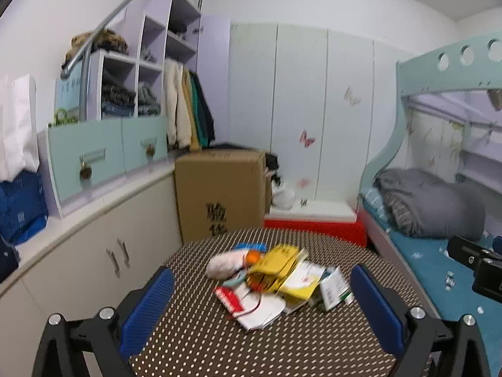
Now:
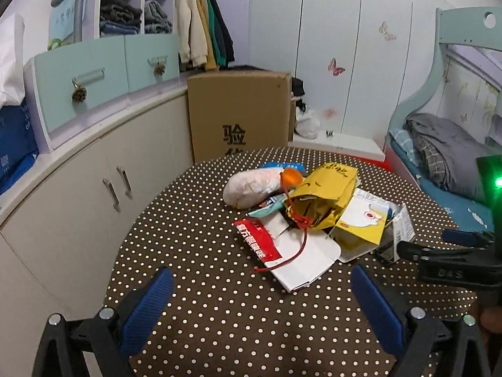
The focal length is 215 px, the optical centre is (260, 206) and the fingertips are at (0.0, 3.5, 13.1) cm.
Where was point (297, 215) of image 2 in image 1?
[254, 283]
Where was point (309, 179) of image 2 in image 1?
[264, 258]
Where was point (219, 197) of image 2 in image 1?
[203, 273]
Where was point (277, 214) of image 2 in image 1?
[242, 283]
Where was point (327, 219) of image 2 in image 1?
[273, 285]
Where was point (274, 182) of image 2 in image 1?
[240, 262]
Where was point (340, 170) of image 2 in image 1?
[284, 252]
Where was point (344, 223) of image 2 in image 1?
[286, 287]
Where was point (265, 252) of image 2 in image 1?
[234, 307]
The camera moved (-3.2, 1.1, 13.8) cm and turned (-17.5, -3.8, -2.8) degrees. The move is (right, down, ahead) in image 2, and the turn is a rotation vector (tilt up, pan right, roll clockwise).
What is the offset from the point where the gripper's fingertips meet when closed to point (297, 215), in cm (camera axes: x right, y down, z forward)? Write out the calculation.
Match in image 1: (254, 283)
Lens distortion: small
With the camera's turn undone = (254, 283) rotated by (17.5, 3.8, 2.8) degrees = (266, 214)
Disparity in x = 266 - 297 = -31 px
Pixels from centre = 266 - 260 = 6 px
Depth = (focal length · move right - pixels from centre · move ahead) / disparity = (215 · (-3.2) - 6 · 13.8) / (-31) = (-688 - 82.8) / (-31) = -770.8 / (-31) = 24.9 cm
Right of the camera = (x - centre x) · depth / focal length = (297 - 260) · 24.9 / 215 = 4.3 cm
Down from the camera = (y - centre y) · depth / focal length = (215 - 206) · 24.9 / 215 = 1.0 cm
From the fingertips = (right, down, depth) - fingertips = (4.3, 1.0, 24.9) - (0.0, 3.5, 13.1) = (4.3, -2.5, 11.8) cm
If I closed now, would that point be between the fingertips? no
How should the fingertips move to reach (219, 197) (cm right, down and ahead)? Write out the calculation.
Match in image 1: (203, 273)
Lens distortion: small
With the camera's turn undone = (203, 273) rotated by (17.5, 3.8, 2.8) degrees = (219, 202)
Disparity in y = 202 - 197 = 5 px, too small to triangulate
Depth by eye ≈ 32.8 cm
Right of the camera ≈ -6.4 cm
Down from the camera ≈ -1.3 cm
From the fingertips = (right, down, depth) - fingertips = (-6.4, -1.3, 32.8) - (0.0, 3.5, 13.1) = (-6.4, -4.8, 19.7) cm
If I closed now, would that point be between the fingertips? no
